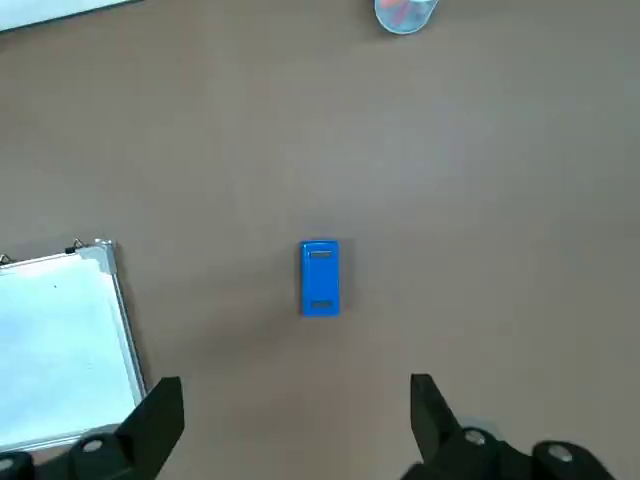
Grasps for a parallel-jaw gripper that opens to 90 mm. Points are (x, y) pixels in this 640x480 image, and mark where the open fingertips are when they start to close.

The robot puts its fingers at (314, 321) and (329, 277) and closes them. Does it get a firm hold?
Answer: No

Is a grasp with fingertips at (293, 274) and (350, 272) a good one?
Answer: Yes

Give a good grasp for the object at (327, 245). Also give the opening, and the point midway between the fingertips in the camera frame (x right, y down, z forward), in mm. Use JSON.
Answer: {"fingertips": [[297, 276], [345, 275]], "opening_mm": 71, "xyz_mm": [1, 51, 575]}

